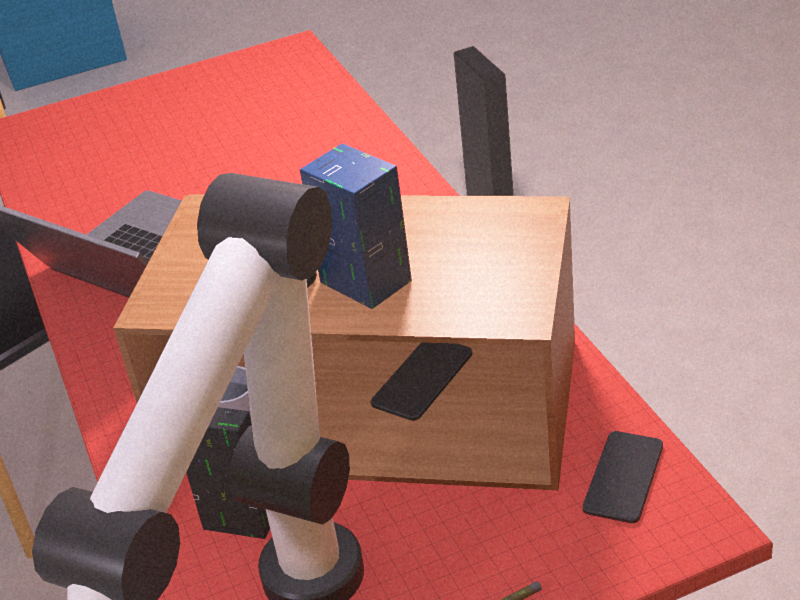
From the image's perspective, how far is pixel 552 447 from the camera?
1.559 metres

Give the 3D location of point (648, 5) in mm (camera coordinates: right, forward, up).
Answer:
(778, 4123, 922)

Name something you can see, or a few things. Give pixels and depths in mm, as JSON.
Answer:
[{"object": "phone", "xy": [623, 477], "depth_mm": 1597}]

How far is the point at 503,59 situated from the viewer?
3945 mm

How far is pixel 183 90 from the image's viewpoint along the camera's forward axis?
2540 mm

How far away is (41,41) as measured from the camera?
160.47 inches

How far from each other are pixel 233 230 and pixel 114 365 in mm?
706

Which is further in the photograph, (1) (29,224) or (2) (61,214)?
(2) (61,214)

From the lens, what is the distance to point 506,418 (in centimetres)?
170.0

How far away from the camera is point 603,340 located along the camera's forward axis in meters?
2.869

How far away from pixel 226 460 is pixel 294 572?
0.151m

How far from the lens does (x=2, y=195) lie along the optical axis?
230.2 centimetres

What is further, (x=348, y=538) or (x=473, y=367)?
(x=473, y=367)

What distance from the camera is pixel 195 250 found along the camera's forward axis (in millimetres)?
1675

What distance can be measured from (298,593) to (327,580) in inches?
1.41

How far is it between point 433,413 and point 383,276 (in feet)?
0.884

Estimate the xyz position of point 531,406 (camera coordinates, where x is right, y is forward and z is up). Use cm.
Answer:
(17.1, 171.3, -13.9)

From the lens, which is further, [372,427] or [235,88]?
[235,88]
